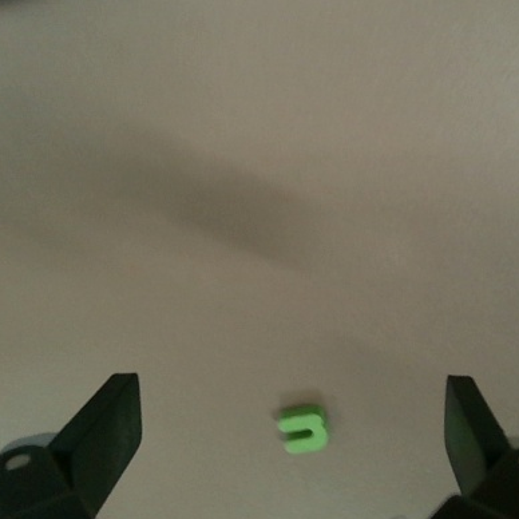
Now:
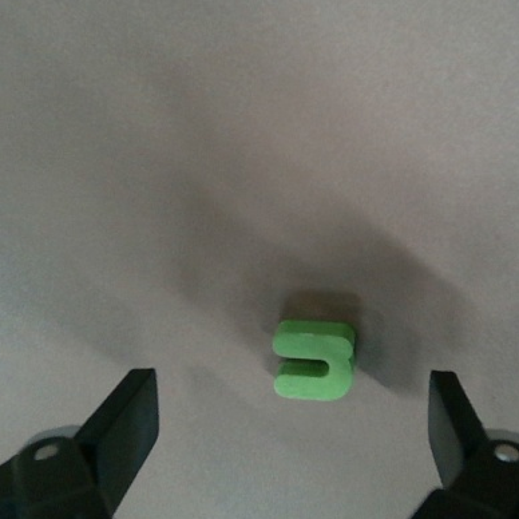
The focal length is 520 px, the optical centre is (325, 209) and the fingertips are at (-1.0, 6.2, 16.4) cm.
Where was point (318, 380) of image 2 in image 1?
[308, 439]
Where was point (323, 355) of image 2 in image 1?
[307, 426]
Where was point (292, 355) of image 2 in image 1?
[290, 430]
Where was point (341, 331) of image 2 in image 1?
[314, 411]
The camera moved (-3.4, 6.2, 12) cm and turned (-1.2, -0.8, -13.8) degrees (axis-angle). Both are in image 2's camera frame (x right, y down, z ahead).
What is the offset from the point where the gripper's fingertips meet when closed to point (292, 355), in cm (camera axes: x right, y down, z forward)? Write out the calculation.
Same point in image 1: (290, 430)
Lens distortion: too large to triangulate
Depth by eye ≈ 15.5 cm
Right of the camera = (x − centre x) × depth ÷ focal length = (292 − 325) × 15.5 ÷ 520 = -1.0 cm
Down from the camera = (y − centre y) × depth ÷ focal length = (355 − 209) × 15.5 ÷ 520 = 4.4 cm
Offset = (right, down, depth) − fingertips = (-1.0, 4.4, 15.5) − (-1.0, 6.2, 16.4) = (0.0, -1.8, -0.9) cm
Is that point where the fingertips would close? no
